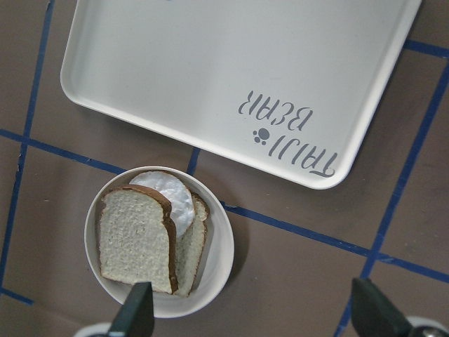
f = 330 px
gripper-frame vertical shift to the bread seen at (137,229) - down by 0.042 metres
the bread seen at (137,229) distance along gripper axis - 0.230 metres
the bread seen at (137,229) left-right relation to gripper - left
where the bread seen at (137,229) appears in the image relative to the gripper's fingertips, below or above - above
